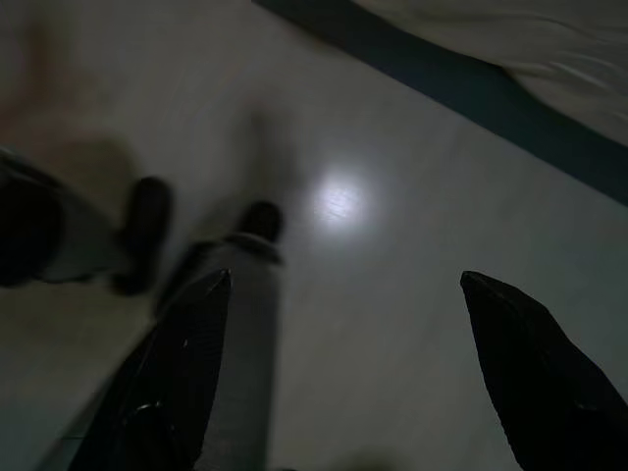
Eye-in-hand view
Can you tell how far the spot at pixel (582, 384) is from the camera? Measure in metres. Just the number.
0.069
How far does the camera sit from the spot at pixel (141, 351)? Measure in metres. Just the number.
0.076
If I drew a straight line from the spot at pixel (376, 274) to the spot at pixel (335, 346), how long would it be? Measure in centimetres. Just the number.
13.6
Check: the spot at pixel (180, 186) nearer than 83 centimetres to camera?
Yes.
